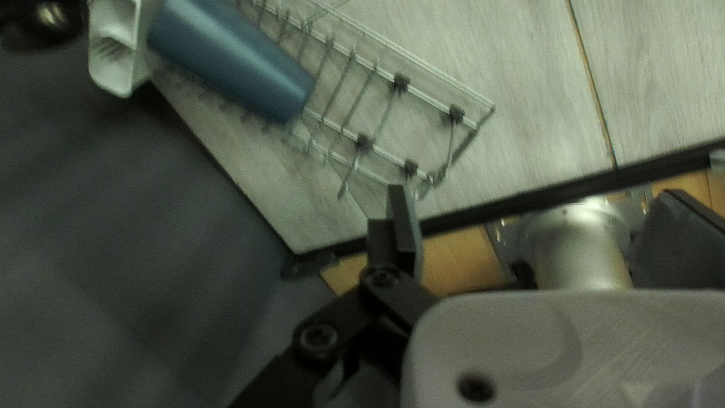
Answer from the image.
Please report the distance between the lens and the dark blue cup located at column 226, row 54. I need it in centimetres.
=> Roughly 37.3 centimetres.
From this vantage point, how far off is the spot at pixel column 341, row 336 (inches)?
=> Roughly 3.8 inches.
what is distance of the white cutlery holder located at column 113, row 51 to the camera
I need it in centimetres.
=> Roughly 37.3 centimetres.
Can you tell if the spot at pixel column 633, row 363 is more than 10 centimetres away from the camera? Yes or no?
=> No.
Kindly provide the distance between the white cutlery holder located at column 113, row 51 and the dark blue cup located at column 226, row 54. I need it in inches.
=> Roughly 4.1 inches.
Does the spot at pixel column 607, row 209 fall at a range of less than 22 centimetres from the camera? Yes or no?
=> No.
